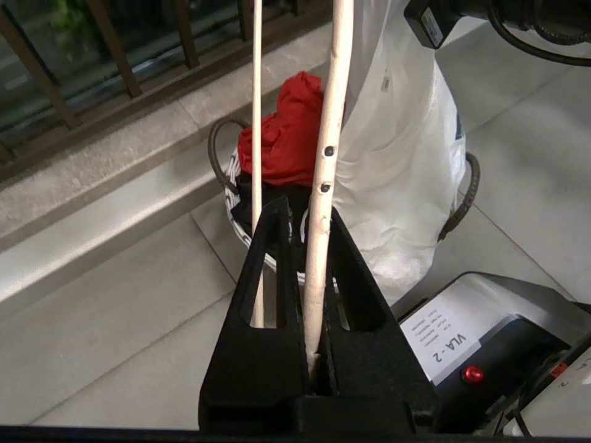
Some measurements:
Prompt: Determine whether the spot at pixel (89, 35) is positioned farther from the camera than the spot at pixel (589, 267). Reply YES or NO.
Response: NO

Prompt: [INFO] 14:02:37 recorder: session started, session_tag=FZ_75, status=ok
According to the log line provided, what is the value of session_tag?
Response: The value of session_tag is FZ_75.

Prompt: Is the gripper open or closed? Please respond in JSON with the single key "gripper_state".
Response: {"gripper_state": "closed"}

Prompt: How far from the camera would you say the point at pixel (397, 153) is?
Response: Roughly 50.3cm

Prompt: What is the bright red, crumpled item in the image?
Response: It is a piece of red fabric.

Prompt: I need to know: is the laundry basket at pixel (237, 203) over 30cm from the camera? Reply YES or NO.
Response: YES

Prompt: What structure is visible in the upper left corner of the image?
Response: A railing with dark bars

